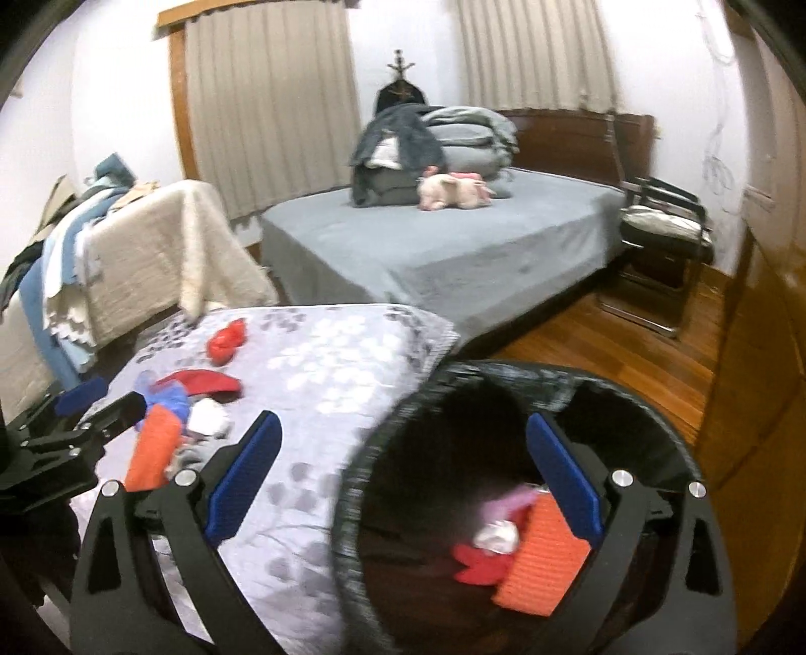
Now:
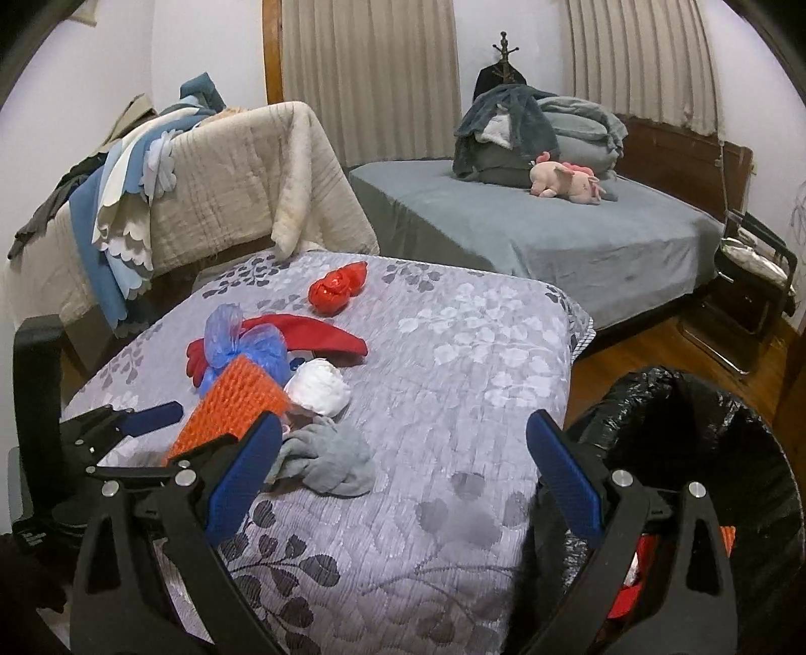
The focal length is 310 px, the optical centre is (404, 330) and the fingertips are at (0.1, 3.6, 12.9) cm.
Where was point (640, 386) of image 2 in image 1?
[433, 383]
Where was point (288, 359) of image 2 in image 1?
[190, 402]
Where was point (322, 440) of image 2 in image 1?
[206, 450]
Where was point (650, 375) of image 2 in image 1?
[451, 371]
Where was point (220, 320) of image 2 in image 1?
[142, 382]
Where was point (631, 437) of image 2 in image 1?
[445, 426]
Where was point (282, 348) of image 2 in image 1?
[185, 395]
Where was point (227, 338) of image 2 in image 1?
[148, 394]
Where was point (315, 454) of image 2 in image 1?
[201, 459]
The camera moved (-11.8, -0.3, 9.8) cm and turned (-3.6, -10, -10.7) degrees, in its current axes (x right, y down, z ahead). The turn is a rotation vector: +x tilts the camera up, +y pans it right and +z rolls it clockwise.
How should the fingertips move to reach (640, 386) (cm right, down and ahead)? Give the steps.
Same point in image 1: (433, 383)
Lens distortion: too large to triangulate
Estimated depth ≈ 19.4 cm
Right of the camera ≈ 19.2 cm
Down from the camera ≈ 4.6 cm
Offset = (right, down, depth) − fingertips = (19.2, 4.6, 19.4) − (0.1, 3.6, 12.9) = (19.1, 1.0, 6.5) cm
Between the fingers? no
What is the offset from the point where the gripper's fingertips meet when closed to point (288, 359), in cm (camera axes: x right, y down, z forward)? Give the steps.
Same point in image 1: (190, 402)
Lens distortion: too large to triangulate
Estimated depth ≈ 27.6 cm
Right of the camera ≈ -10.9 cm
Down from the camera ≈ 2.8 cm
Offset = (right, down, depth) − fingertips = (-10.9, 2.8, 27.6) − (0.1, 3.6, 12.9) = (-11.0, -0.8, 14.7) cm
Between the fingers? no
